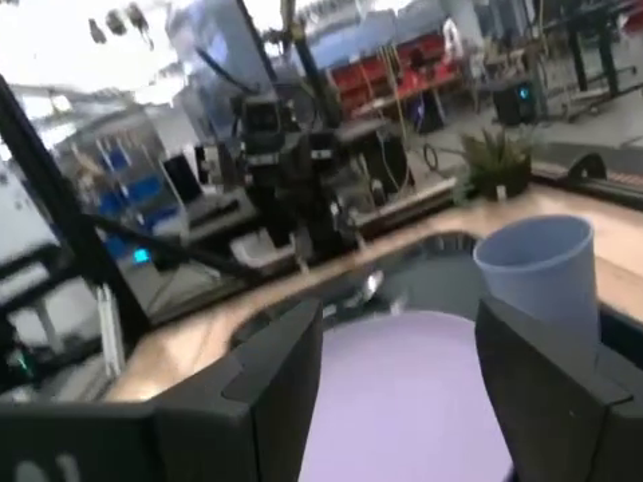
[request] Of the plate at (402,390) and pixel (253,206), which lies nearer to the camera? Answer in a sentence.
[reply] Measured from the camera, the closer of the plate at (402,390) and pixel (253,206) is the plate at (402,390).
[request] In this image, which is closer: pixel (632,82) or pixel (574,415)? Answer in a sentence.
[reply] Of pixel (632,82) and pixel (574,415), the lower depth value goes to pixel (574,415).
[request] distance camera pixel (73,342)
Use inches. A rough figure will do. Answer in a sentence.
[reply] The estimated depth of pixel (73,342) from the camera is 37 inches.
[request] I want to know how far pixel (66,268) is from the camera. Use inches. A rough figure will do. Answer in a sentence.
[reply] Pixel (66,268) has a depth from the camera of 33 inches.
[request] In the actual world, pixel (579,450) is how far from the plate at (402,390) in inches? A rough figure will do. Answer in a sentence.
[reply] The distance separating pixel (579,450) and the plate at (402,390) is roughly 14 inches.
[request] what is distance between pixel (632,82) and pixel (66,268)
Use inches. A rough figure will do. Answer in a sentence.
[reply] The Euclidean distance from pixel (632,82) to pixel (66,268) measures 195 inches.
